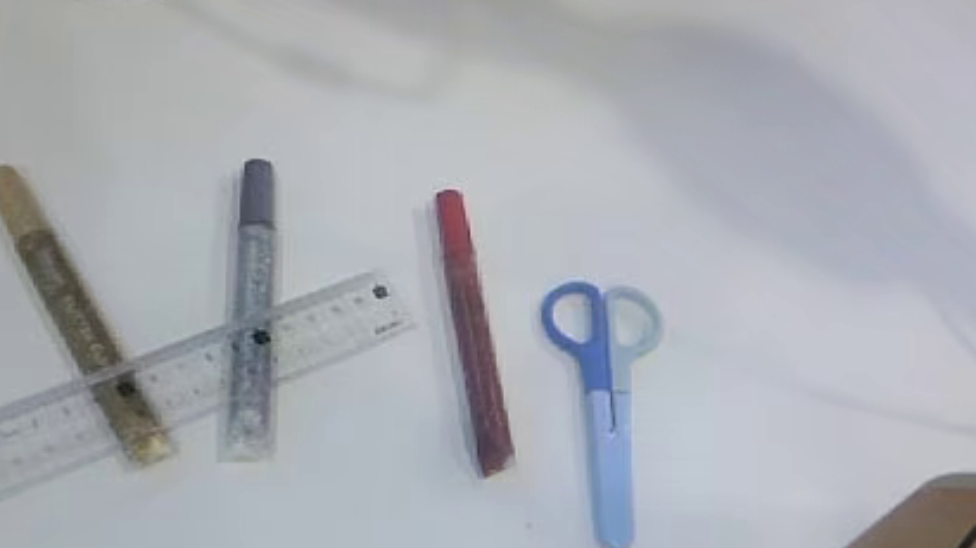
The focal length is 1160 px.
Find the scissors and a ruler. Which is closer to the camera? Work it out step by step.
Scissors: pixel (604, 359), depth ≈ 48.9 cm
Ruler: pixel (46, 435), depth ≈ 39.9 cm
Compare the depths: 39.9 < 48.9
Answer: ruler
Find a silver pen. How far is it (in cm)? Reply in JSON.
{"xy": [250, 380], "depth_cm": 42.4}
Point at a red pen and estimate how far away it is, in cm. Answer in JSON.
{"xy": [461, 276], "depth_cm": 48.0}
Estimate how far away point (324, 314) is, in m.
0.46
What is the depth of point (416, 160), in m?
0.52
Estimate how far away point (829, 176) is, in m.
0.60
